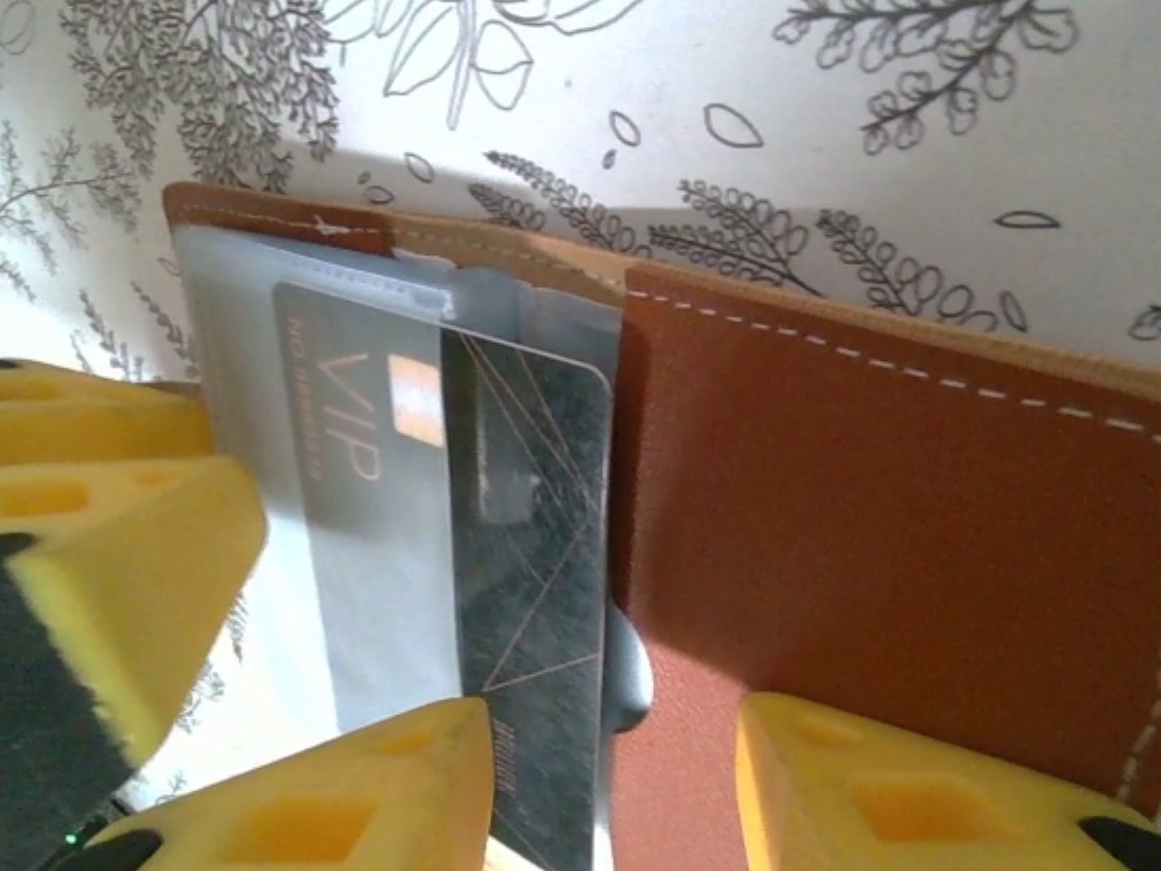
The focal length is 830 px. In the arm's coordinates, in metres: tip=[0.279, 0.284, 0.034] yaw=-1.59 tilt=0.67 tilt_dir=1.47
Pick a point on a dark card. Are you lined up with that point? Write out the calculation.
Dark card: at (536, 588)
Going straight down, the gripper lands at: (666, 683)
Offset right in the image ≈ -0.017 m
Offset up in the image ≈ 0.009 m
Image right, in the arm's axes = (cos(yaw), sin(yaw)) = (cos(-1.59), sin(-1.59)) = (-0.019, -1.000)
Image up, in the arm's axes = (-sin(yaw), cos(yaw)) = (1.000, -0.019)
Move = offset right × image right + offset up × image up = -0.017 × (-0.019, -1.000) + 0.009 × (1.000, -0.019) = (0.009, 0.017) m
Target = tip + move = (0.279, 0.284) + (0.009, 0.017) = (0.288, 0.301) m
Distance to move = √(0.009² + 0.017²) = 0.019 m
Lined up (within 0.02 m)? 0.019 < 0.02, so yes
